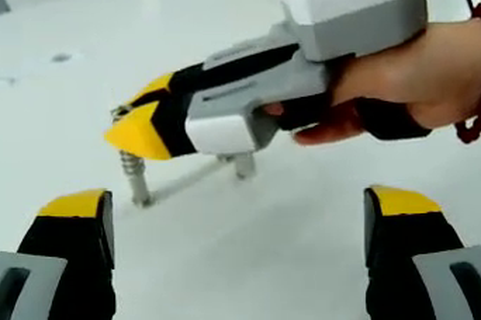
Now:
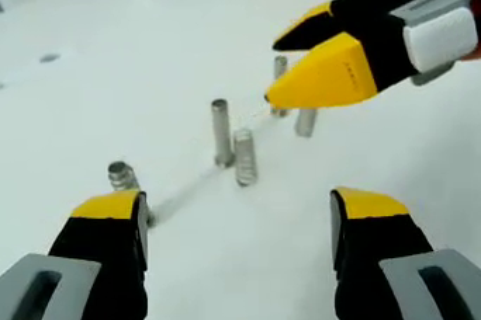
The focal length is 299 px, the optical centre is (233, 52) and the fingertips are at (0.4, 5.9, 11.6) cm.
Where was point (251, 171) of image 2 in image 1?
[250, 166]
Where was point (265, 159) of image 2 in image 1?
[262, 156]
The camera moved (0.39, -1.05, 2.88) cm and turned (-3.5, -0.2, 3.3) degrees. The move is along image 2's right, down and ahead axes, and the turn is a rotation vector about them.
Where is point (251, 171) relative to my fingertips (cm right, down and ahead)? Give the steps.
Same point in image 1: (250, 166)
Lens distortion: small
Without the rotation = (250, 166) rotated by (3.5, 0.2, -3.3) degrees = (257, 144)
Shift in y = 144 - 171 = -27 px
Pixels from centre = 144 - 52 = 92 px
Depth = (focal length * move down - pixels from centre * move ahead) / shift = (299 * (-1.05) - 92 * 2.88) / (-27) = (-313.95 - 264.96) / (-27) = -578.91 / (-27) = 21.4 cm
Right of the camera ≈ 1.4 cm
Down from the camera ≈ 9.1 cm
Offset = (right, down, depth) - fingertips = (1.4, 9.1, 21.4) - (0.4, 5.9, 11.6) = (1.0, 3.2, 9.8) cm
Would the fingertips close on that exact spot? no
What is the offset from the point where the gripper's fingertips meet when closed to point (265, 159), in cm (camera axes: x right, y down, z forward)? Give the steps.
Same point in image 1: (262, 156)
Lens distortion: small
Without the rotation = (262, 156) rotated by (3.5, 0.2, -3.3) degrees = (268, 134)
Shift in y = 134 - 159 = -25 px
Pixels from centre = 134 - 52 = 82 px
Depth = (focal length * move down - pixels from centre * move ahead) / shift = (299 * (-1.05) - 82 * 2.88) / (-25) = (-313.95 - 236.16) / (-25) = -550.11 / (-25) = 22.0 cm
Right of the camera ≈ 2.5 cm
Down from the camera ≈ 8.3 cm
Offset = (right, down, depth) - fingertips = (2.5, 8.3, 22.0) - (0.4, 5.9, 11.6) = (2.1, 2.4, 10.4) cm
Would the fingertips close on that exact spot? no
